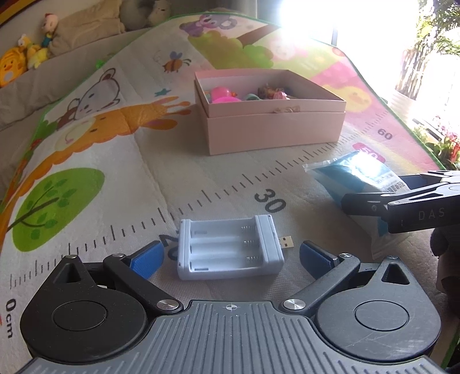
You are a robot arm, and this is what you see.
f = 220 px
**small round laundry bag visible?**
no

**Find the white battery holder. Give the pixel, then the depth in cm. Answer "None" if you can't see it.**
(230, 247), 14.8 cm

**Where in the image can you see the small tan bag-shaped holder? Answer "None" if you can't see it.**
None

